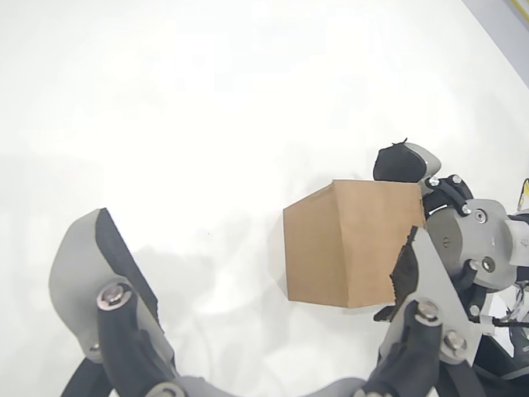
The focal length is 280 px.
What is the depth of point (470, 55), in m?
0.437
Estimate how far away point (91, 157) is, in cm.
19.8
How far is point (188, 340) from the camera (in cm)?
20.0
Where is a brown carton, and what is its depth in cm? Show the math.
Pixel: (344, 236)
Opposite edges: (354, 180), (354, 307)
Size in the image = 307 - 180 = 127 px
Actual size ≈ 8.1 cm
Distance from the camera = focal length × actual size / size in the image = 280 × 8.1 / 127 = 17.9 cm
